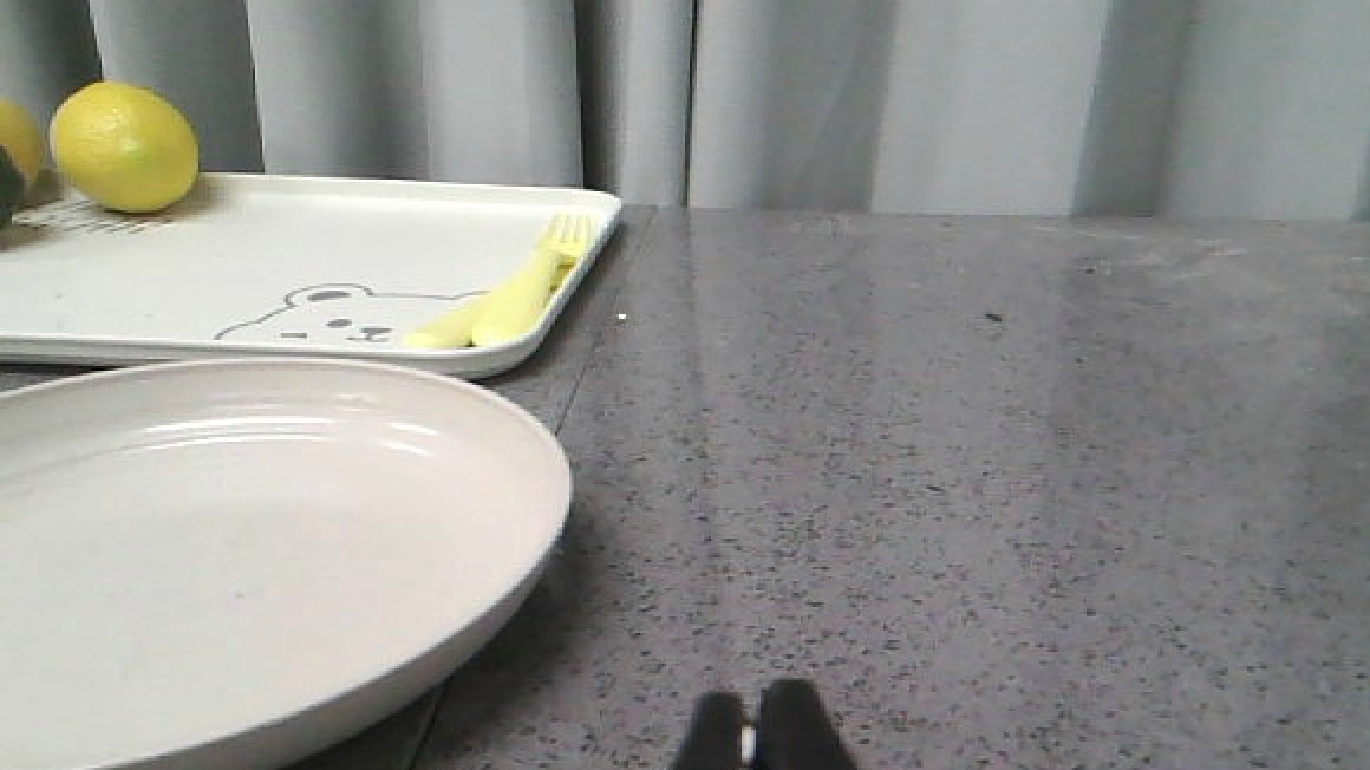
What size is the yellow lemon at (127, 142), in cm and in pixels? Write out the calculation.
Real span: about 6.2 cm
Opposite edges: (91, 198), (159, 96)
Span in pixels = sqrt((159 - 91)^2 + (198 - 96)^2) = 123 px
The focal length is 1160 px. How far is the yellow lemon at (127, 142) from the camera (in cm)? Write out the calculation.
Depth = focal length * real span / span in pixels = 1160 * 6.2 / 123 = 58.5 cm
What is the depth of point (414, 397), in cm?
35.5
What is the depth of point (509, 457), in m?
0.324
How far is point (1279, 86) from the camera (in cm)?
66.4
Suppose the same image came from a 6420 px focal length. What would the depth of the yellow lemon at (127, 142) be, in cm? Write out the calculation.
Depth = focal length * real span / span in pixels = 6420 * 6.2 / 123 = 323.6 cm
